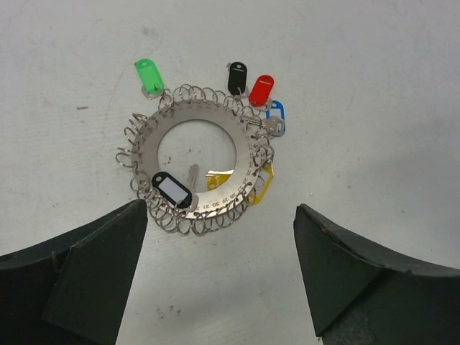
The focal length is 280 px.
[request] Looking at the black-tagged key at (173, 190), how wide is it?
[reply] 2.1 centimetres
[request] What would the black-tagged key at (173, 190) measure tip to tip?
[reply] 4.8 centimetres
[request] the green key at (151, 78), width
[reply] 2.2 centimetres
